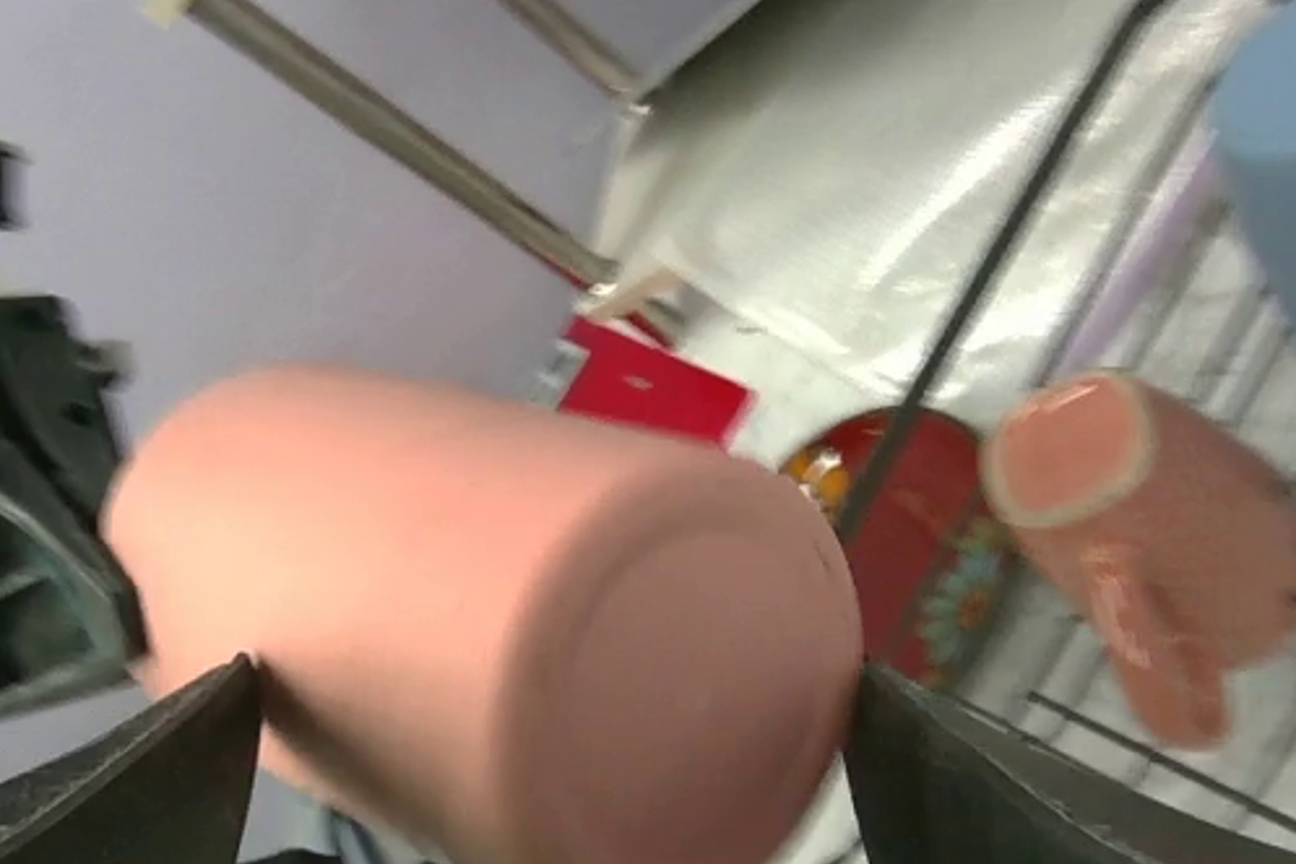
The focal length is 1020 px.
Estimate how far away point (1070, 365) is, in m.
0.400
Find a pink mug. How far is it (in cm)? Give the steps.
Position in the image: (1174, 537)
Edge pixels: (1075, 604), (1271, 466)
Size in pixels = √((1271 - 1075)² + (604 - 466)²) = 240 px
Actual size ≈ 6.3 cm
Depth = focal length · actual size / size in pixels = 1020 · 6.3 / 240 = 26.8 cm
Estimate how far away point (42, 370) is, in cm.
24.0
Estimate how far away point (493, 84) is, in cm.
71.5
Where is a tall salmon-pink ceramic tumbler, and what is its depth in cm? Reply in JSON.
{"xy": [555, 646], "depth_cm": 11.1}
